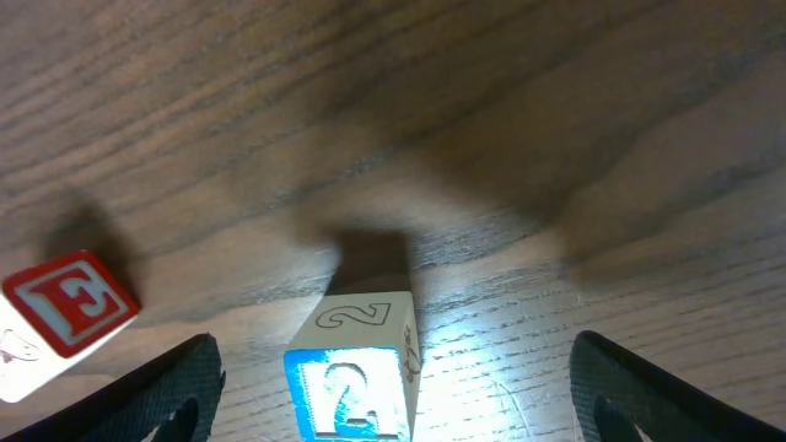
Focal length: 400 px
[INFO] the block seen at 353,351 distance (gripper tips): 0.9 centimeters
